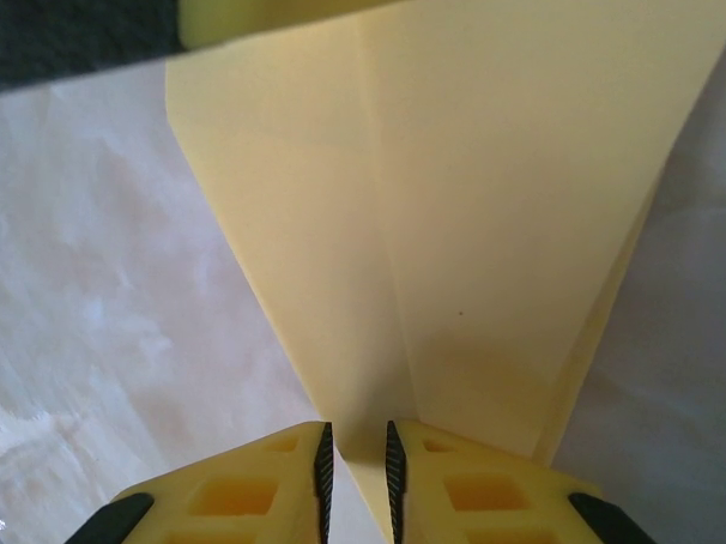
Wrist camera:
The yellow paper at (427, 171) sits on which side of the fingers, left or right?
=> right
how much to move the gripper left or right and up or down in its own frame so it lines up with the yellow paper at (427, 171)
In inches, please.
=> 0.4 right and 2.1 up
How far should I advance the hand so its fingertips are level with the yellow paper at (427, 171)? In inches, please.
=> 0.3
